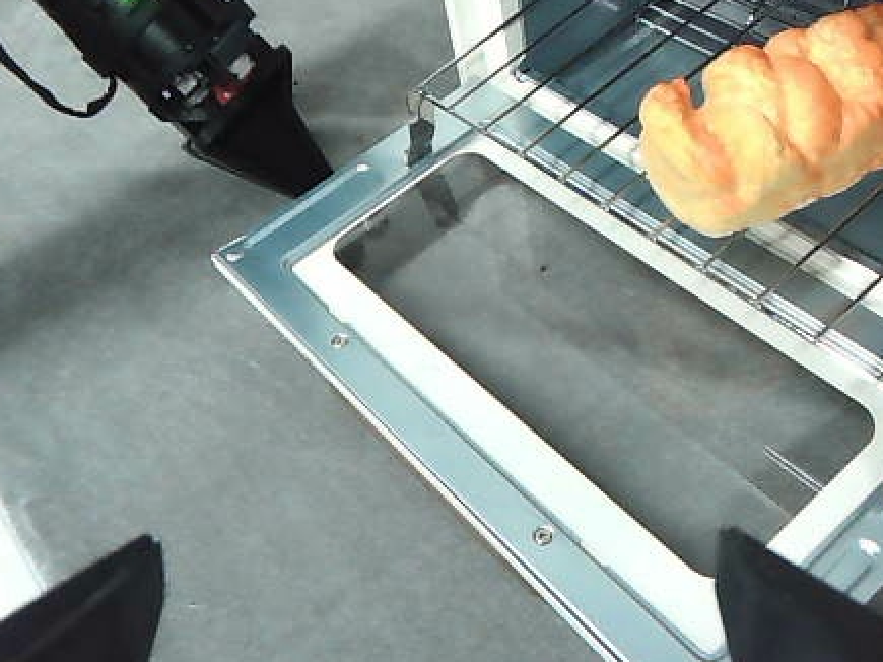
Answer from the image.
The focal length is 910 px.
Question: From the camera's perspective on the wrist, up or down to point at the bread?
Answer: up

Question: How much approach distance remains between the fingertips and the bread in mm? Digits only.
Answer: 204

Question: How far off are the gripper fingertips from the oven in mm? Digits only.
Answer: 281

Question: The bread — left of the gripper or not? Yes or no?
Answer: no

